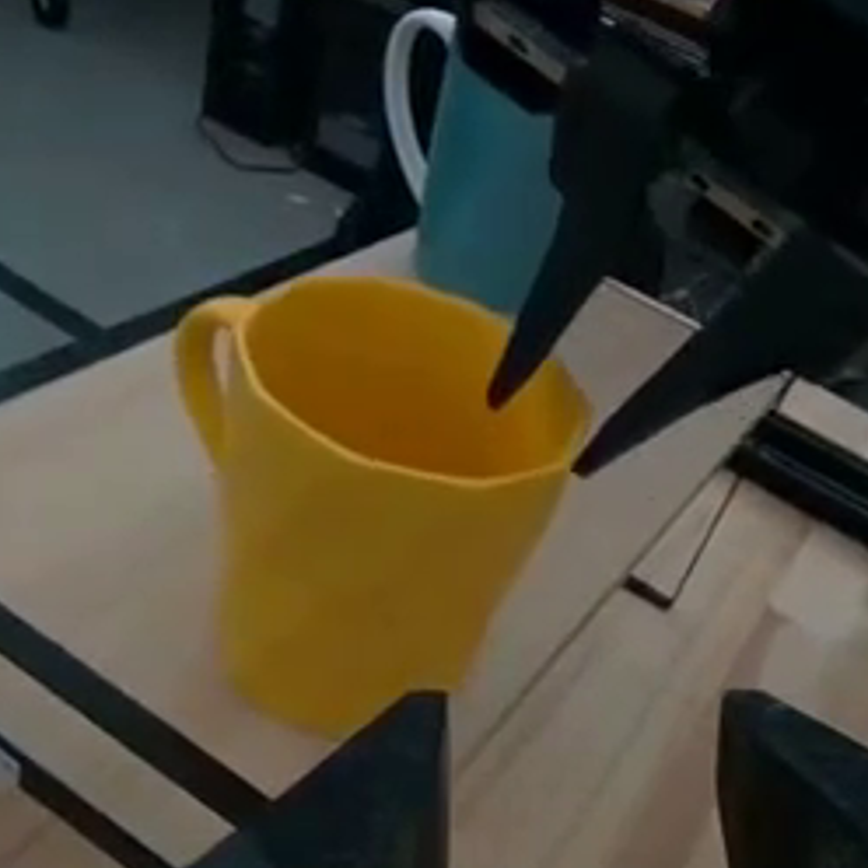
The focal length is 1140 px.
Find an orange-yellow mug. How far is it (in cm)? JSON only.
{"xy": [390, 477], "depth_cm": 24.6}
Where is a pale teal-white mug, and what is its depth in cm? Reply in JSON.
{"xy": [481, 190], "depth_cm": 48.9}
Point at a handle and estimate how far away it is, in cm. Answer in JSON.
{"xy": [404, 33], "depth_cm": 52.8}
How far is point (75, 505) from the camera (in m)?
0.349
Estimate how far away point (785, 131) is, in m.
0.272
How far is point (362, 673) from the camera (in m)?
0.294
